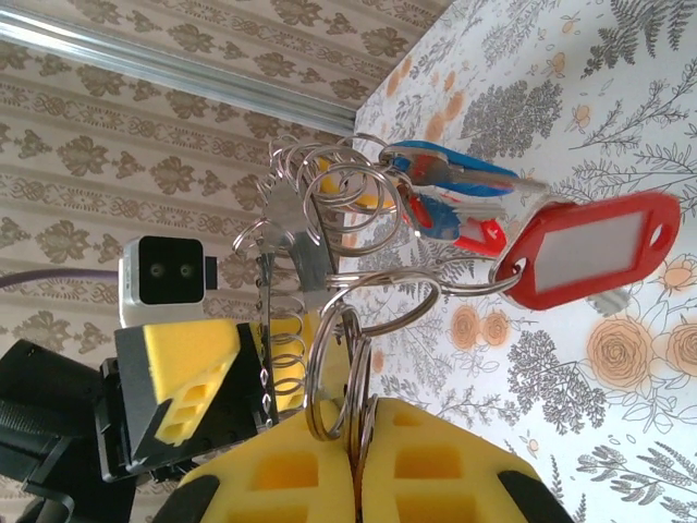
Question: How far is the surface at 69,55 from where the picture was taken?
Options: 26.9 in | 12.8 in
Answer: 26.9 in

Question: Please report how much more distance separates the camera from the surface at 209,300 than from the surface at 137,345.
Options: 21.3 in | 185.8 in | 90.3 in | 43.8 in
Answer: 21.3 in

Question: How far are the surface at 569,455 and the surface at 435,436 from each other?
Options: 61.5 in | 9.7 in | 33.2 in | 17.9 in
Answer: 9.7 in

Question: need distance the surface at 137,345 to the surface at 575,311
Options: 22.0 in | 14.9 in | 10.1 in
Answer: 10.1 in

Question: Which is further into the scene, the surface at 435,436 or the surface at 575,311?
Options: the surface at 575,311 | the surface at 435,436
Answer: the surface at 575,311

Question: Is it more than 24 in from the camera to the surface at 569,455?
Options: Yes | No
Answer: No

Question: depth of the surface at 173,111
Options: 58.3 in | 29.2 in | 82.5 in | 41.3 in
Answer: 29.2 in

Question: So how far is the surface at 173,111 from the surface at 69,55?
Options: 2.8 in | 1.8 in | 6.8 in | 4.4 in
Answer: 6.8 in

